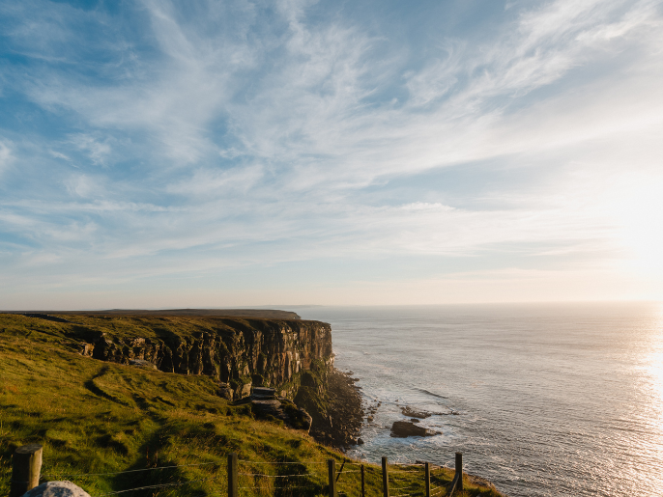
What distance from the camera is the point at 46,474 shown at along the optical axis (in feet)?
37.5

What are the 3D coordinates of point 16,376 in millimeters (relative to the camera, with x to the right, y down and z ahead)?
(-20450, 8459, 22990)

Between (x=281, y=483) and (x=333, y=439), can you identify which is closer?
(x=281, y=483)

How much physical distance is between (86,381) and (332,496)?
24.8 metres

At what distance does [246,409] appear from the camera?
1240 inches

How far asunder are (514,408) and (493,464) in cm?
2685

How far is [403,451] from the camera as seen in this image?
54.2 metres

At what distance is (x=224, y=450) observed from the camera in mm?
17964

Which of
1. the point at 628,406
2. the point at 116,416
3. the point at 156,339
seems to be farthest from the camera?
the point at 628,406

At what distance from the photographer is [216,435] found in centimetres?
1922

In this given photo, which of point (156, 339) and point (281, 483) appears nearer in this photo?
point (281, 483)

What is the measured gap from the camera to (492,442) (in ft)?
185

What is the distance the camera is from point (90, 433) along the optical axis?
16.1 m

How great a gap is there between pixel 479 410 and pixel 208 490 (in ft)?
236

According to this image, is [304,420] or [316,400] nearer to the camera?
[304,420]

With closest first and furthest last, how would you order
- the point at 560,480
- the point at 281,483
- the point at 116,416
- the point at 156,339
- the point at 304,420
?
the point at 281,483 → the point at 116,416 → the point at 304,420 → the point at 560,480 → the point at 156,339

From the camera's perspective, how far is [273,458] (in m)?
19.2

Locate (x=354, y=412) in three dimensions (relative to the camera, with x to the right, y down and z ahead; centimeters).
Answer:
(454, 3383, 7303)

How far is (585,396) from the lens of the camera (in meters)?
78.8

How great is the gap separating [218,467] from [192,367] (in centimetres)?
4553

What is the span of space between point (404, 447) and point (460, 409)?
907 inches

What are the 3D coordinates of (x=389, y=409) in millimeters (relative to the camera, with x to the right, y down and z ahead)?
(12127, 34684, 76320)

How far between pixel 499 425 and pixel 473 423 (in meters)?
4.31
